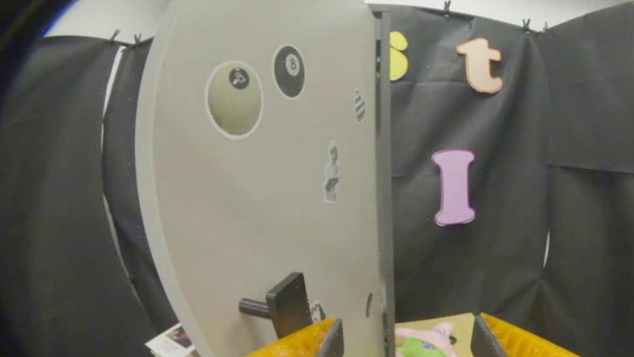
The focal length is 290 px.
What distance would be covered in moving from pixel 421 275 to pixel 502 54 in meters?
0.999

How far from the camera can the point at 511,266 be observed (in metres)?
0.831

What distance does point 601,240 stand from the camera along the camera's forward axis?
56.9cm

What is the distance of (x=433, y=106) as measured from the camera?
2.856 feet

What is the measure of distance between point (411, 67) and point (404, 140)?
0.302 m

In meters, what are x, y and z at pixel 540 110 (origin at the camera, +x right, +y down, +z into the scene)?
(0.788, -0.334, 0.802)

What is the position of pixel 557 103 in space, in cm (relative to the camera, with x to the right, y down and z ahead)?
(84.1, -37.2, 75.7)

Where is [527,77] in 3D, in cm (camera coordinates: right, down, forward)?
(74.1, -48.4, 81.3)

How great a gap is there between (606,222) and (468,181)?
52.4 cm

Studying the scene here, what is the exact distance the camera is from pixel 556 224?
0.766m

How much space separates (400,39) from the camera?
0.875m

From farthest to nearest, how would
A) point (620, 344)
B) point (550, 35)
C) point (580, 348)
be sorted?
point (550, 35) → point (580, 348) → point (620, 344)

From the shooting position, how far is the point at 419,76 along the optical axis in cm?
87.4

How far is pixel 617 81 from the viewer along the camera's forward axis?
483 mm

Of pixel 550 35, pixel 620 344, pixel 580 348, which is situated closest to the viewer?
pixel 620 344

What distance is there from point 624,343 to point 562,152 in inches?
33.70

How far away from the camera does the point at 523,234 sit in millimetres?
822

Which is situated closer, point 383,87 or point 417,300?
point 383,87

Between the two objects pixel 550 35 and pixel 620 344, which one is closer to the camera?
pixel 620 344

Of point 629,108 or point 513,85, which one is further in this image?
point 513,85

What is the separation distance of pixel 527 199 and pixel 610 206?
12.60 inches

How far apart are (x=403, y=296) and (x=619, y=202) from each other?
85.1 centimetres

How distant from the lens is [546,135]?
0.802 meters
